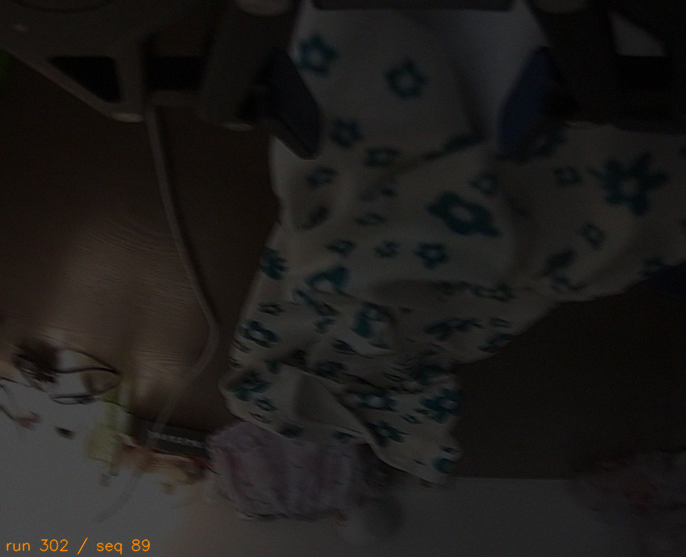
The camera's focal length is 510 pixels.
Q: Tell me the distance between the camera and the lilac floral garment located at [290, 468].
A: Approx. 55.1 centimeters
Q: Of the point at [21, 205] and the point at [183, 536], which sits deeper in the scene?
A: The point at [183, 536]
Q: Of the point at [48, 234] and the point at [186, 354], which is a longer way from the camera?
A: The point at [186, 354]
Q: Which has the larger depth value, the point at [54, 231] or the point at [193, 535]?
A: The point at [193, 535]
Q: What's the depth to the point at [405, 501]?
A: Approx. 83.7 centimeters
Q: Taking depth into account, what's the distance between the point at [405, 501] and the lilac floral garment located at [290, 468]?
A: Approx. 37.8 centimeters
